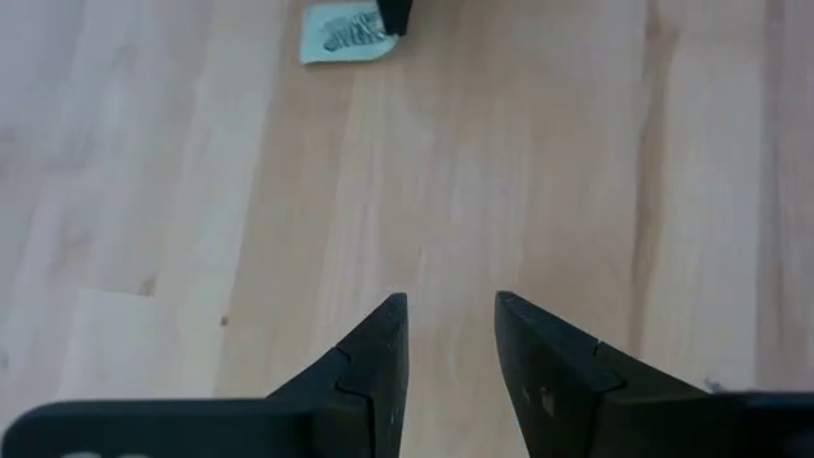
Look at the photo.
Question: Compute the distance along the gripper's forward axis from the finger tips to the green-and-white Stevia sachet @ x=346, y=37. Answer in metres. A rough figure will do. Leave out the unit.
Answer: 0.14

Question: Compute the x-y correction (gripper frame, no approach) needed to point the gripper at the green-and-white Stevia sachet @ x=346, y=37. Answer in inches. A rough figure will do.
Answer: left: 2, then up: 3

